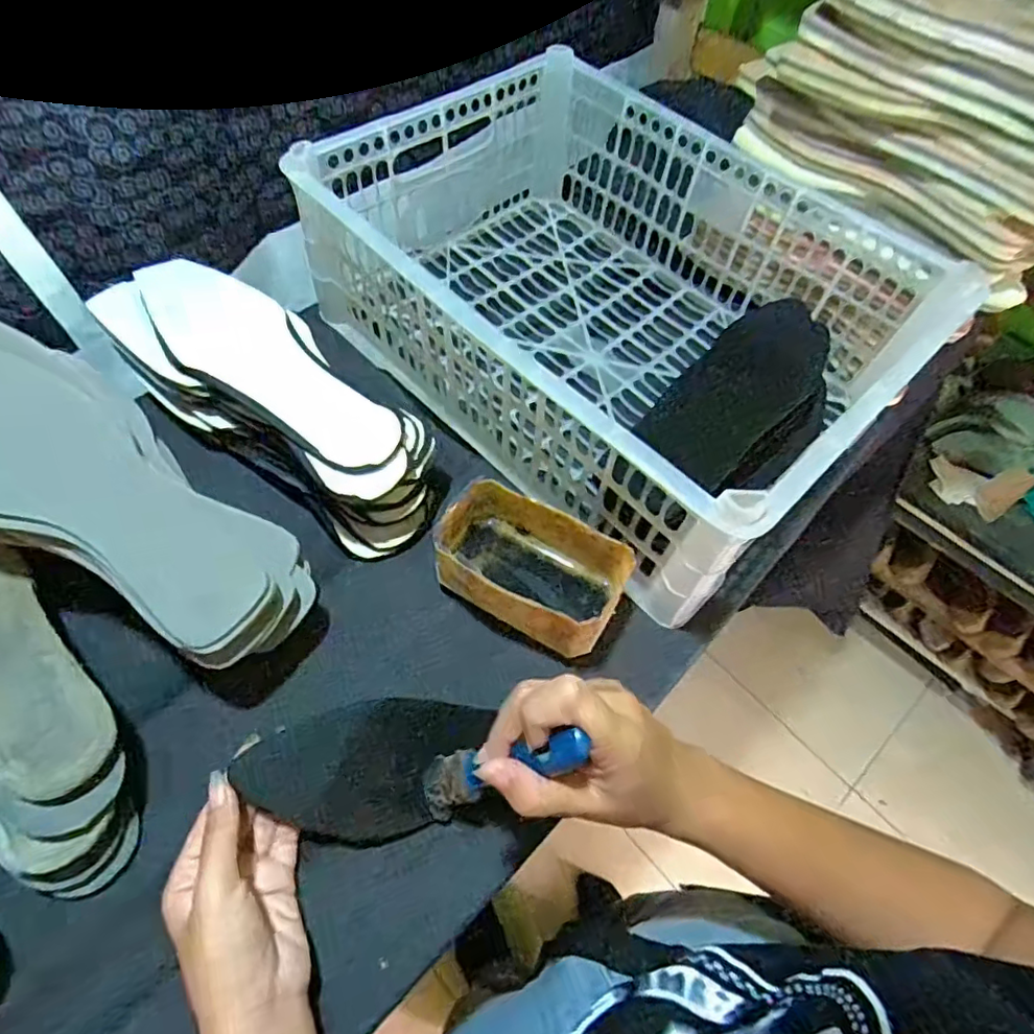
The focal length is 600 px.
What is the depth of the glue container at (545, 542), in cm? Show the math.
Endpoints: (438, 519), (615, 614)
Actual size ≈ 13.9 cm
Size in pixels = √((615 - 438)² + (614 - 519)²) = 201 px
Depth = focal length · actual size / size in pixels = 600 · 13.9 / 201 = 41.5 cm
